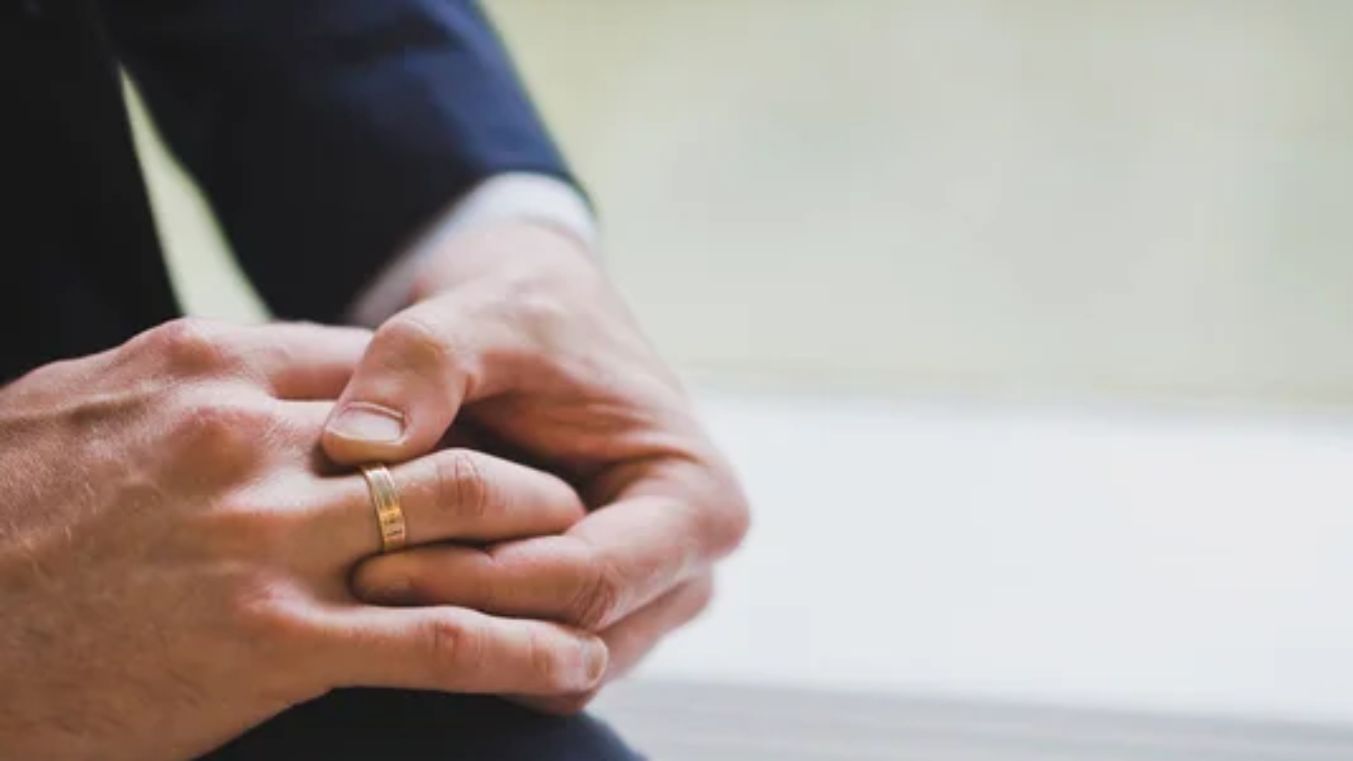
what depth is the white shirt cuff at pixel (476,216) at
Use a full sentence.
=> The white shirt cuff at pixel (476,216) sits 64.5 centimetres from the camera.
In this picture, how far from the camera is the spot at (21,264)? Use a full sentence.
=> The distance between the lens and the spot at (21,264) is 61.1 centimetres.
Is the spot at (400,72) less than 89 centimetres from the camera? (Y/N)
=> Y.
Estimate the real-world distance between the spot at (658,511) and the white shirt cuff at pixel (476,216). Use a full sentence.
=> Between the spot at (658,511) and the white shirt cuff at pixel (476,216), the distance is 11.0 centimetres.
Determine the distance from the spot at (400,72) to the spot at (21,264). Use a full sentence.
=> The distance separating the spot at (400,72) and the spot at (21,264) is roughly 10.9 centimetres.
How far away from the viewer does the spot at (238,44) sit? Use a full sentence.
=> The spot at (238,44) appears at a camera distance of 65.5 centimetres.
